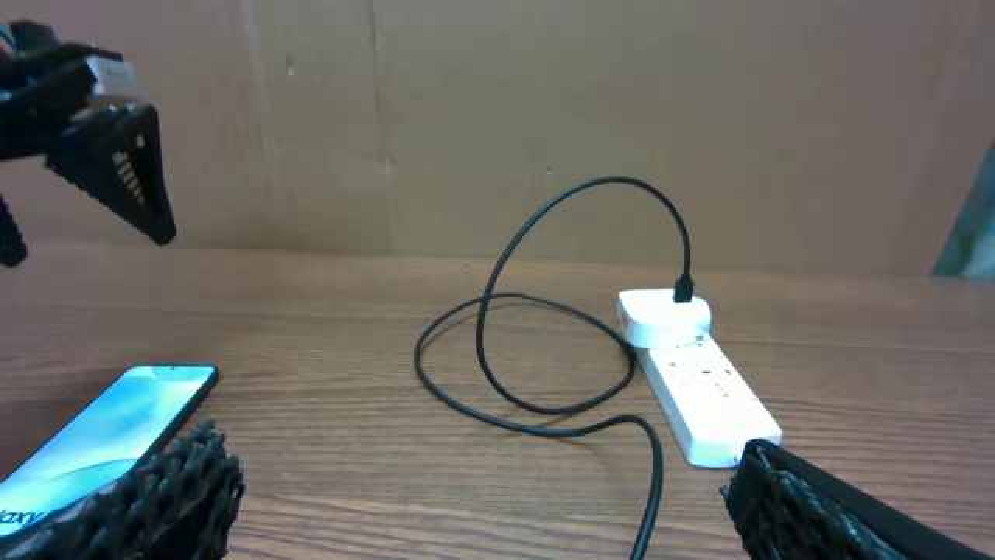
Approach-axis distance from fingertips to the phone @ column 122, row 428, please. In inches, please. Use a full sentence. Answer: Moving straight along its axis, the tool tip reaches the level of the phone @ column 122, row 428 after 7.8 inches.
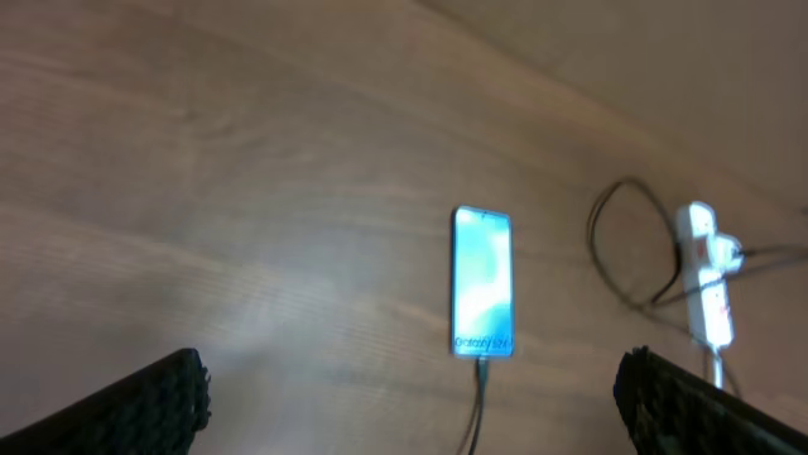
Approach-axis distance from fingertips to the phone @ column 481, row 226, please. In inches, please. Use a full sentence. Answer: Moving straight along its axis, the tool tip reaches the level of the phone @ column 481, row 226 after 13.5 inches.
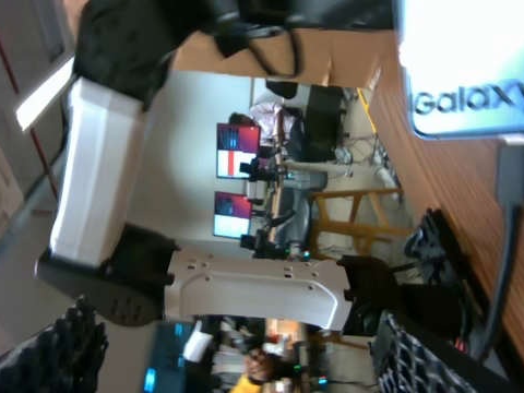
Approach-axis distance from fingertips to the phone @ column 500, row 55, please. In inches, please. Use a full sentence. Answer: Moving straight along its axis, the tool tip reaches the level of the phone @ column 500, row 55 after 2.1 inches.
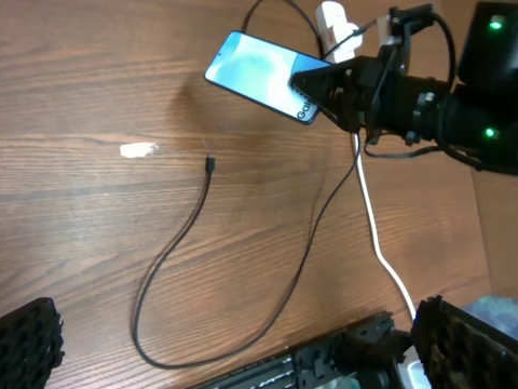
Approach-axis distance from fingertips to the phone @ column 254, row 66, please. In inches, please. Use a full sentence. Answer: Moving straight along its axis, the tool tip reaches the level of the phone @ column 254, row 66 after 15.0 inches.
